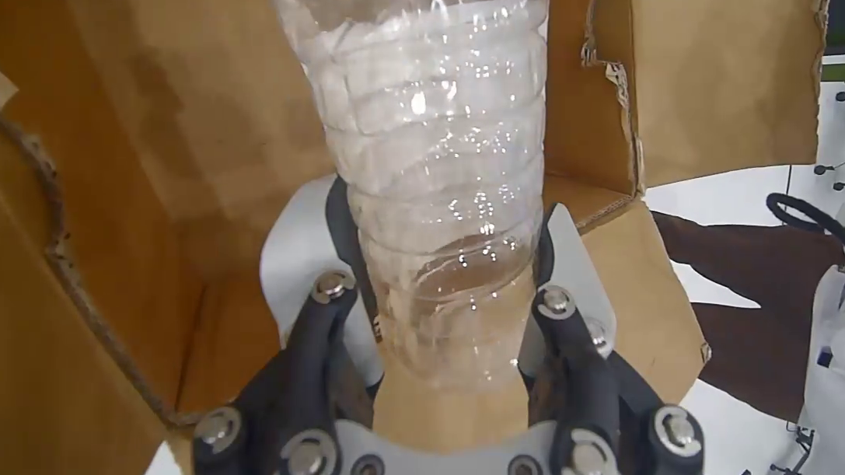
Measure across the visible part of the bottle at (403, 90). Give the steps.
Actual size ≈ 5.8 cm
Opposite edges: (312, 87), (543, 97)
Size in the image = sqrt((543 - 312)^2 + (97 - 87)^2) = 231 px
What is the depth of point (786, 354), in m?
0.625
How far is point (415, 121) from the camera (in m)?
0.088
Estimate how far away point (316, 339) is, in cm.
7.9
